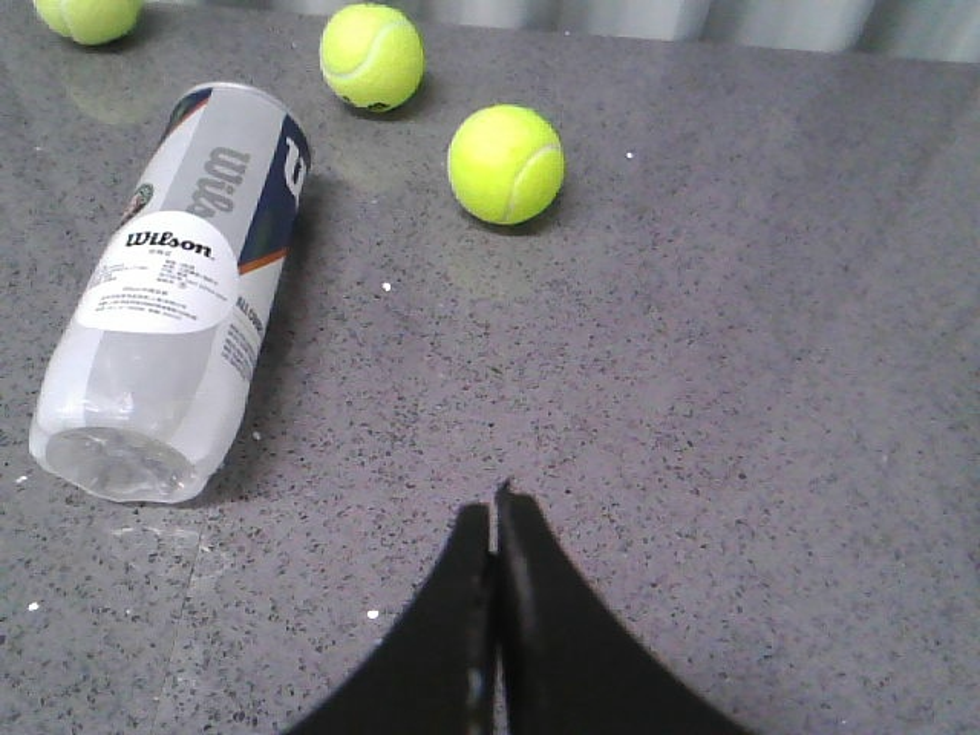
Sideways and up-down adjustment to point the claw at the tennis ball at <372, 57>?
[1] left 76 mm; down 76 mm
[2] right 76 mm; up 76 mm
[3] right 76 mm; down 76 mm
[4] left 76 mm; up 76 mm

4

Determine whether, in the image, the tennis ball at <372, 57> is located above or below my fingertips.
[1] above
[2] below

1

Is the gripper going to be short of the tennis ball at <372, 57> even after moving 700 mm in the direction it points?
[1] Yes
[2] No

2

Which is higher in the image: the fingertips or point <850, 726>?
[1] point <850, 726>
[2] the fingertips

2

